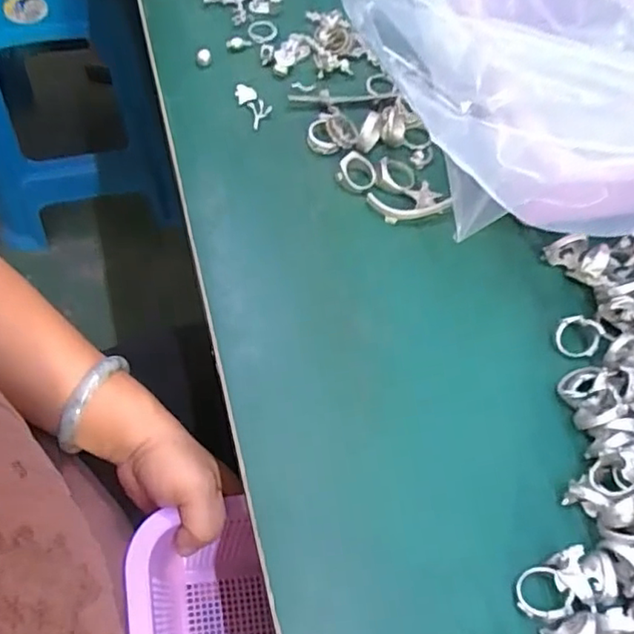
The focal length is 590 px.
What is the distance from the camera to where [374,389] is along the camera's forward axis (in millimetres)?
327

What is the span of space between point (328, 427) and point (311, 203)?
149mm

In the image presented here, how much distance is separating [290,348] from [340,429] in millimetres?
54

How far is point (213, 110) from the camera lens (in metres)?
0.41

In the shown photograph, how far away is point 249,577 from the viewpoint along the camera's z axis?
0.39m

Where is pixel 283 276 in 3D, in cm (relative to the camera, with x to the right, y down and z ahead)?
(-2.1, -2.1, 35.7)

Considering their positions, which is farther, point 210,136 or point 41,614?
point 210,136

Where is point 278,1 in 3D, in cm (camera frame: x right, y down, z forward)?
(-3.1, -22.3, 46.4)

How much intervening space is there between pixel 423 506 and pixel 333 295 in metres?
0.13

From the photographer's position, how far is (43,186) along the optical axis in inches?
41.63

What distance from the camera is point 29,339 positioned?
32.6 centimetres

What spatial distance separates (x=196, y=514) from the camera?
314 millimetres

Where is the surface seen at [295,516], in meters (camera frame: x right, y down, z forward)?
(-0.012, 0.103, 0.288)

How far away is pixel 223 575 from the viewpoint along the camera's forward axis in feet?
1.27

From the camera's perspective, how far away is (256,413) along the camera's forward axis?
312 mm

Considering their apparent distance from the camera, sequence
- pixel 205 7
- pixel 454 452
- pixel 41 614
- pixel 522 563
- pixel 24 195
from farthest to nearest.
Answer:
1. pixel 24 195
2. pixel 205 7
3. pixel 454 452
4. pixel 522 563
5. pixel 41 614

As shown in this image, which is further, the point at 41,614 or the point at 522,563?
the point at 522,563

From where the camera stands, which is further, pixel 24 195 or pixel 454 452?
pixel 24 195

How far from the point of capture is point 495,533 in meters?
0.29

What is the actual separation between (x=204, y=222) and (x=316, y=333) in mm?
104

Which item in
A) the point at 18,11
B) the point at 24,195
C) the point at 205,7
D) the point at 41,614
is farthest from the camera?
the point at 24,195

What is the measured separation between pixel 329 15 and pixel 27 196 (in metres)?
0.81

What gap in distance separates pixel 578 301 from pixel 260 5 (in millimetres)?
303
